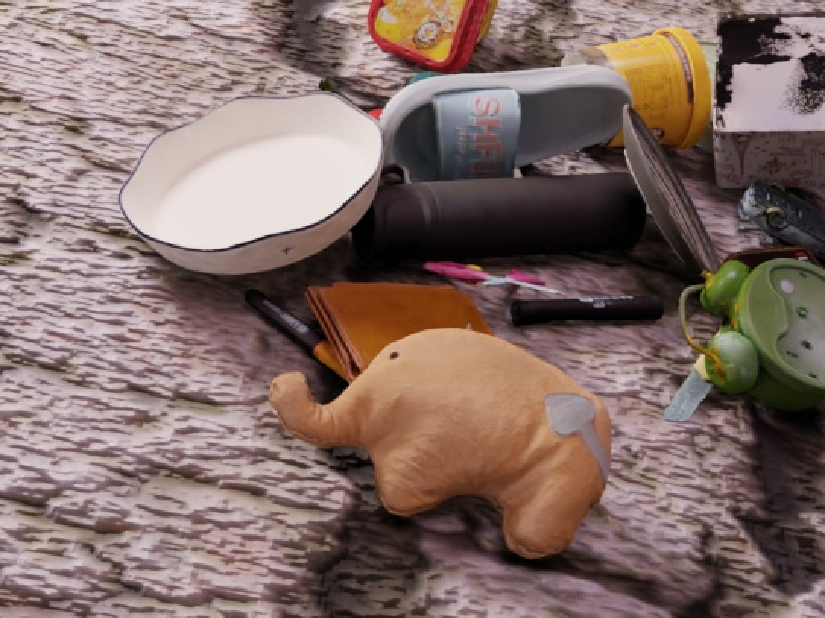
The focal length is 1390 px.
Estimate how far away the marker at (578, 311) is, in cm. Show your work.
Edge pixels: (509, 313), (664, 307)
Physical size parallel to the image plane ~ 12.3 cm
Apparent size = sqrt((664 - 509)**2 + (313 - 307)**2) = 155 px
Depth = focal length * physical size / apparent size = 1390 * 12.3 / 155 = 110.3 cm
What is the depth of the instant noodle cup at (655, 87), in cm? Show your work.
Edge pixels: (560, 64), (708, 64)
Physical size parallel to the image plane ~ 14.2 cm
Apparent size = 708 - 560 = 148 px
Depth = focal length * physical size / apparent size = 1390 * 14.2 / 148 = 133.4 cm
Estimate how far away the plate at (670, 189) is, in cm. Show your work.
Edge pixels: (622, 109), (713, 271)
Physical size parallel to the image plane ~ 15.7 cm
Apparent size = sqrt((713 - 622)**2 + (271 - 109)**2) = 186 px
Depth = focal length * physical size / apparent size = 1390 * 15.7 / 186 = 117.3 cm
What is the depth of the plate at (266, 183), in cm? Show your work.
Edge pixels: (138, 235), (377, 122)
Physical size parallel to the image plane ~ 20.3 cm
Apparent size = sqrt((377 - 138)**2 + (235 - 122)**2) = 264 px
Depth = focal length * physical size / apparent size = 1390 * 20.3 / 264 = 106.9 cm
